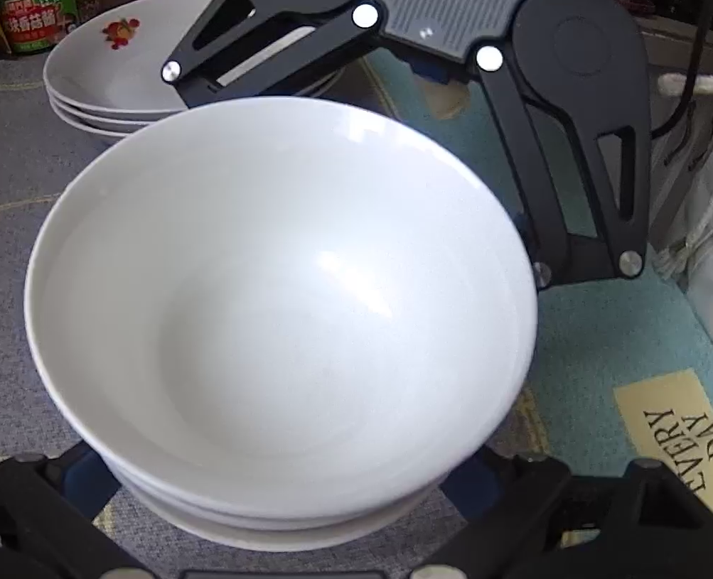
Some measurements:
Input: Relative to the camera, is pixel (322, 203) nearer than pixel (184, 18)? Write 1 for yes and 0 for no.
Output: 1
Input: Estimate, in the real 3D scene, the distance from pixel (562, 325) to pixel (91, 101). In m, please.
Output: 0.276 m
Input: Who is nearer to the camera, pixel (91, 101) or pixel (363, 143)?
Output: pixel (363, 143)
Input: Which is further into the scene, pixel (335, 56) or pixel (562, 325)?
Output: pixel (562, 325)
Input: Pixel (416, 36) — depth, in m?
Output: 0.142 m
